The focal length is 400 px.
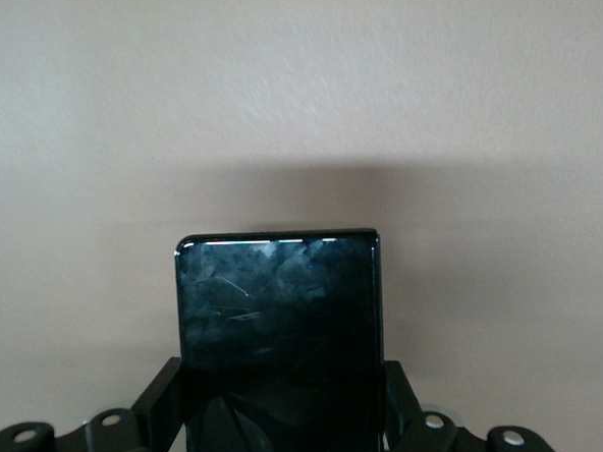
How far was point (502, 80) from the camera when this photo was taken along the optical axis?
6.82 inches

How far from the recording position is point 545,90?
172 mm

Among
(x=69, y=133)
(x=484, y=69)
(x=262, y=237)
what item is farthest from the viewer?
(x=69, y=133)

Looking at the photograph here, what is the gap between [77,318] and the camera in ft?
0.722

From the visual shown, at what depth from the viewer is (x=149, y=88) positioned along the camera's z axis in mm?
189

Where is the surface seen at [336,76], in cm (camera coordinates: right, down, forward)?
(1.6, -6.8, 18.0)

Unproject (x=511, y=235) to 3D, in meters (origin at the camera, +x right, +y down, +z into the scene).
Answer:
(0.102, 0.005, 0.188)

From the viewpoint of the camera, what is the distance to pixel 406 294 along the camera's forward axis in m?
0.199

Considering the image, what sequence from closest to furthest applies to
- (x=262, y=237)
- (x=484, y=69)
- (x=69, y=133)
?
(x=262, y=237), (x=484, y=69), (x=69, y=133)

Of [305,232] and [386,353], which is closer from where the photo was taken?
[305,232]

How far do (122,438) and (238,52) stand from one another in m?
0.158

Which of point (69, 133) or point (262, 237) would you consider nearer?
point (262, 237)

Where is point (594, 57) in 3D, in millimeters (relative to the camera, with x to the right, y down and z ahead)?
(128, -73, 168)

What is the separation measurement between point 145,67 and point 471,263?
0.602ft

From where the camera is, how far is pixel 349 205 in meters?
0.192

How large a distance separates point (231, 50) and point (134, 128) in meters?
0.061

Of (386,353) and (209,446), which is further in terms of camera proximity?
(386,353)

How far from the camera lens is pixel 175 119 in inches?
7.53

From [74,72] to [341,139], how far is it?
0.435ft

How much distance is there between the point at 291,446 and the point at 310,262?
65 mm

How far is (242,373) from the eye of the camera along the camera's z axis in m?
0.137

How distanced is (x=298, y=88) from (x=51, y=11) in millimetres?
122

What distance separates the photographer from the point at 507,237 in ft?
0.617
